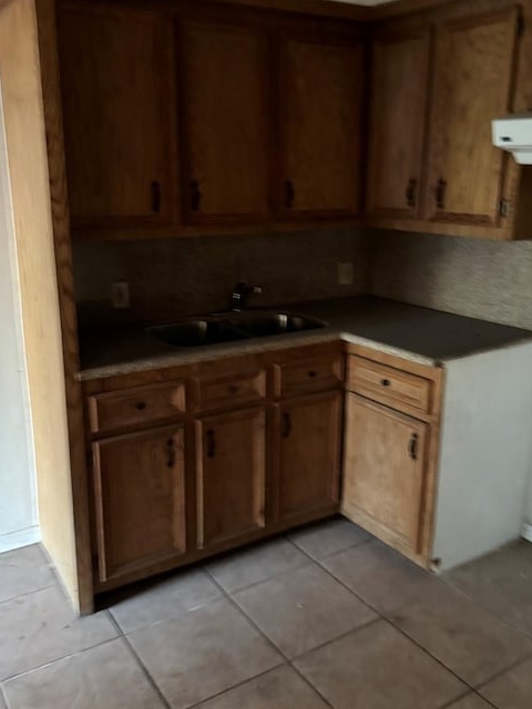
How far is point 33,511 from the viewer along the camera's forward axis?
2.92 meters

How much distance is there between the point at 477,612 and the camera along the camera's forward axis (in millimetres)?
2457

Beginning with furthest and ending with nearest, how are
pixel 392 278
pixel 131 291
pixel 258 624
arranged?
pixel 392 278, pixel 131 291, pixel 258 624

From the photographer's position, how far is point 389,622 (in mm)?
2410

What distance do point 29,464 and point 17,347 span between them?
20.1 inches

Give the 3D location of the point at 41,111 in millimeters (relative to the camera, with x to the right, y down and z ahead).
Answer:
(-671, -728, 2028)

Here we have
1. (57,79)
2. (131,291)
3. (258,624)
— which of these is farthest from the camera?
(131,291)

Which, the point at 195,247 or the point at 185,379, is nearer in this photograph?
the point at 185,379

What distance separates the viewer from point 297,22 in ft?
9.00

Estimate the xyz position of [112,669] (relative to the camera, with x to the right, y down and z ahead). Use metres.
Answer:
(-0.50, 1.02, 2.21)

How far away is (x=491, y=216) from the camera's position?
8.38 ft

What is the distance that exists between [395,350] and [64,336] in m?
1.20

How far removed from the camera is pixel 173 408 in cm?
248

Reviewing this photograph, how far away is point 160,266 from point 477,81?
147cm

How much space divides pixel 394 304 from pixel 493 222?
86 centimetres

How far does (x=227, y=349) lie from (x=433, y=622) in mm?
1231

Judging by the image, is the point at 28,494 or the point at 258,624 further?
the point at 28,494

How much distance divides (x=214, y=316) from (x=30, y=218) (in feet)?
3.15

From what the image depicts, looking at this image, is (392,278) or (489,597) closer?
(489,597)

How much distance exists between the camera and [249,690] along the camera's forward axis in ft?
6.93

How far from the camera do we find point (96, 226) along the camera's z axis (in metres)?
2.47

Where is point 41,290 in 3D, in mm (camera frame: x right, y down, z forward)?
(-768, -219, 2327)

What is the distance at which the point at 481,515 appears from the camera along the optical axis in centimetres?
274
